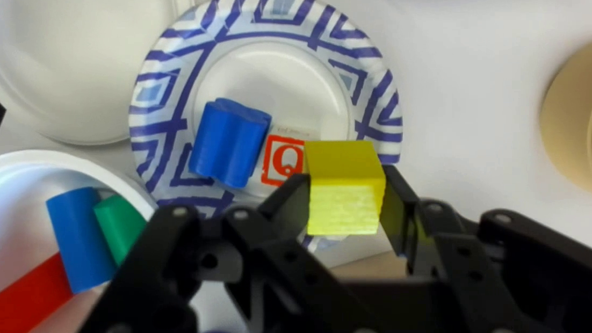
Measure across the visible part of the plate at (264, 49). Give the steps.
Real size: about 14.2 cm
Opposite edges: (130, 131), (381, 57)
Size in pixels = sqrt((381 - 130)^2 + (131 - 57)^2) = 262 px
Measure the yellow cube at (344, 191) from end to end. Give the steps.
Real size: about 4.0 cm
Opposite edges: (344, 141), (345, 234)
Size in pixels = sqrt((345 - 344)^2 + (234 - 141)^2) = 93 px
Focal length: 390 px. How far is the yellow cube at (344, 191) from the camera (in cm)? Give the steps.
Depth = focal length * real size / size in pixels = 390 * 4.0 / 93 = 16.8 cm
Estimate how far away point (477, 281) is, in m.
0.087
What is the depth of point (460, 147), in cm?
23.8
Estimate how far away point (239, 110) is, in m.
0.228
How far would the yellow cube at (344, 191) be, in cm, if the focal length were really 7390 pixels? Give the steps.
Depth = focal length * real size / size in pixels = 7390 * 4.0 / 93 = 317.8 cm
